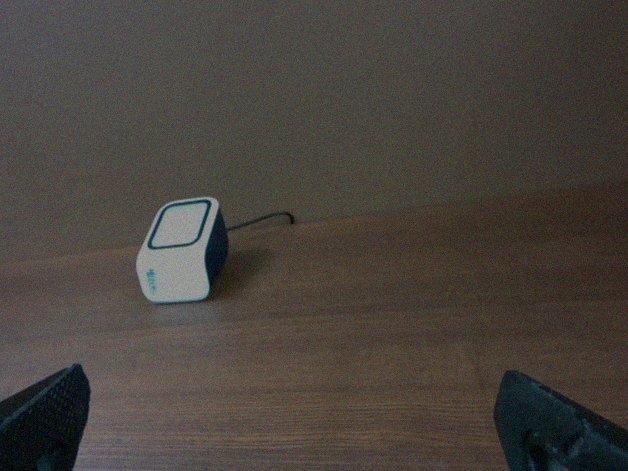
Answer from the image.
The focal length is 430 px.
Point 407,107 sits fifty-six centimetres from the camera.
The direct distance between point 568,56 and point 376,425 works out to forty-nine centimetres.
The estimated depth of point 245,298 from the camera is forty-nine centimetres.
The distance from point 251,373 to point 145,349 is thirteen centimetres.
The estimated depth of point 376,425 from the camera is thirty-one centimetres.
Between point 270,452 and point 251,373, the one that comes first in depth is point 270,452.
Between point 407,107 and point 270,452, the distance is forty-four centimetres.
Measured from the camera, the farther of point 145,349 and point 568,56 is point 568,56.
